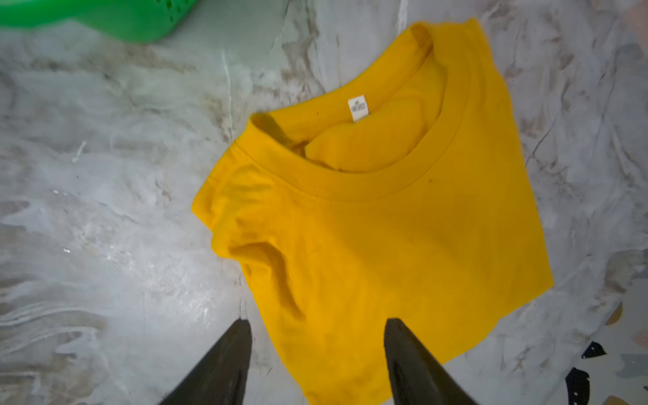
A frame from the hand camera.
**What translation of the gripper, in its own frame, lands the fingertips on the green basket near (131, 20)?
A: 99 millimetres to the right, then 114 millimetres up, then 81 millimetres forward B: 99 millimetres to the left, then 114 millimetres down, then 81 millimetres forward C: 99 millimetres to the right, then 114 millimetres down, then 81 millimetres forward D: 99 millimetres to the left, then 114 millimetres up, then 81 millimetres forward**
D

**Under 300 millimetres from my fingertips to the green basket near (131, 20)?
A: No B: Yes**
B

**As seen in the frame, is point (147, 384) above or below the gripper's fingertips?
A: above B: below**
B

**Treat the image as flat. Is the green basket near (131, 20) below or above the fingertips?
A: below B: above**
B

